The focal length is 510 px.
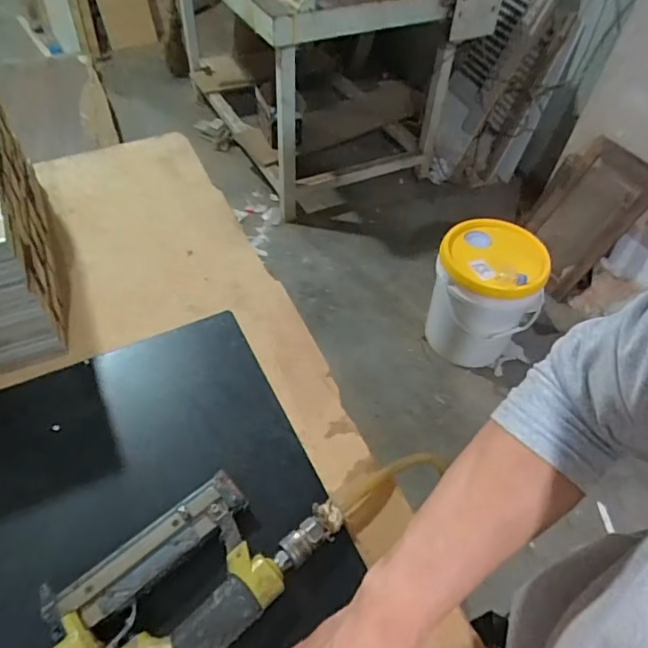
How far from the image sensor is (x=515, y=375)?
5.266 feet

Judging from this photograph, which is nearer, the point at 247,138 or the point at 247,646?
the point at 247,646

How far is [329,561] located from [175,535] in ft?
0.45

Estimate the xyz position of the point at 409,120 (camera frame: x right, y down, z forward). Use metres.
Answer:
(0.400, -0.956, 2.383)

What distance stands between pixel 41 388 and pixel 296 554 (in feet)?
1.09

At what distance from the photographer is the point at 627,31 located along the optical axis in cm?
154.9

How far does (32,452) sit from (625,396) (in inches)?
20.43

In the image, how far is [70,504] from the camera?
0.49 m

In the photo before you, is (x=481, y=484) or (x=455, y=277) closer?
(x=481, y=484)

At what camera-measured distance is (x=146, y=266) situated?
0.69 meters

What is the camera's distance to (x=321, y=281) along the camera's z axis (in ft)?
5.93

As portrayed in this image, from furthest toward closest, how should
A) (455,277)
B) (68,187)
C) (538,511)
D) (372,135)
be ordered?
(372,135) → (455,277) → (68,187) → (538,511)

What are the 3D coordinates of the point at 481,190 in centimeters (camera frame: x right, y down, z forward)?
(69.5, -59.0, 225.7)

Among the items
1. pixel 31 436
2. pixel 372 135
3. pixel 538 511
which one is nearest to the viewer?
pixel 538 511

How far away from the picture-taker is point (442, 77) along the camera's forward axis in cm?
209.3

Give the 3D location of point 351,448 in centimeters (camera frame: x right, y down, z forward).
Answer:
(2.8, 12.8, 53.1)

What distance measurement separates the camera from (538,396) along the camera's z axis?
1.205 feet

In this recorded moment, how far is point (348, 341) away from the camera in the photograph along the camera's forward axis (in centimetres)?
164.4

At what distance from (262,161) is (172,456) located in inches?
69.34

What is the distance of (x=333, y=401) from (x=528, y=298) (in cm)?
98.7

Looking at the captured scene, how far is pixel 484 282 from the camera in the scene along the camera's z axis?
1.38 m

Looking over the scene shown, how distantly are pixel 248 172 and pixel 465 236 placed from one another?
1.12m
